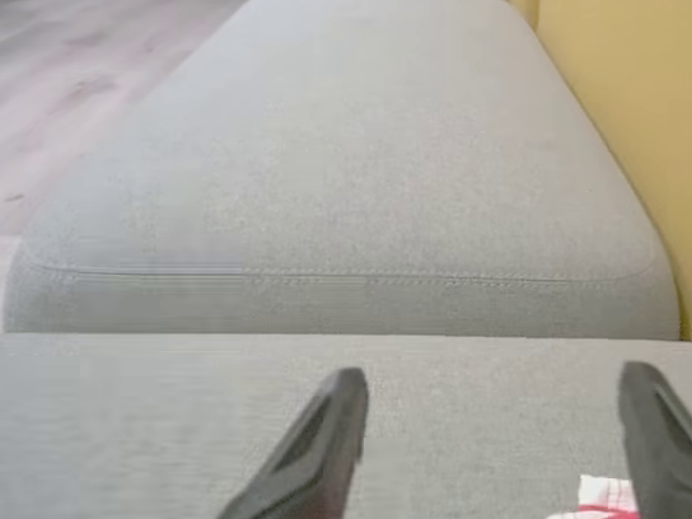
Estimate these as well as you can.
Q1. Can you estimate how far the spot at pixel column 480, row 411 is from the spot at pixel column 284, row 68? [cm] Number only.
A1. 61.1

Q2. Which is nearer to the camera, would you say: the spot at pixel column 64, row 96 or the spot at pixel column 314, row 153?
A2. spot at pixel column 314, row 153

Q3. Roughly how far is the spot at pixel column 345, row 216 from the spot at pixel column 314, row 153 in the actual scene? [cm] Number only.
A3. 10.2

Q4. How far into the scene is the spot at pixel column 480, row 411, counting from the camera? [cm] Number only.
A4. 29.9

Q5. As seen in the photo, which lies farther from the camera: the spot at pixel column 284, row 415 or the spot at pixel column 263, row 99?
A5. spot at pixel column 263, row 99

